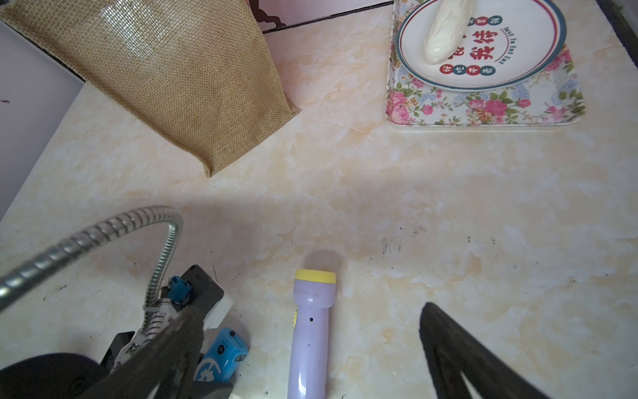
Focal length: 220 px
To line the gripper up with the plate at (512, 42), it should move 282 mm right and 123 mm up.
I can touch the floral tray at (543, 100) with my fingertips by moving 290 mm right, 58 mm up and 237 mm forward.
The TCP must translate sideways to align with the lilac flashlight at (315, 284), by 3 mm right.
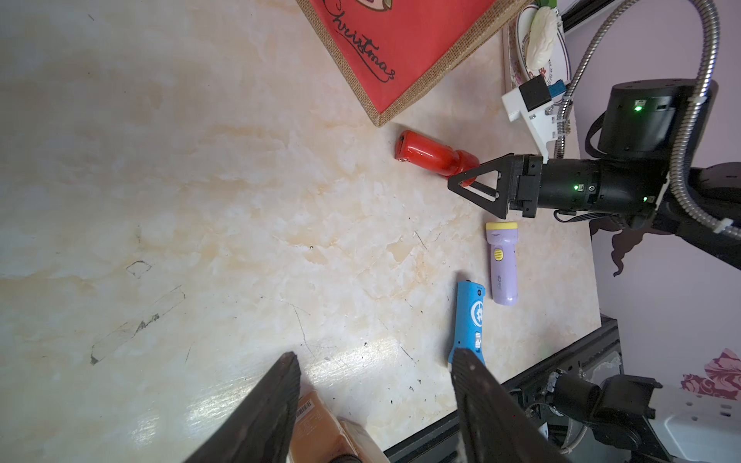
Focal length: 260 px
To line the gripper up with the red flashlight, it should move 57 mm right and 16 mm up.
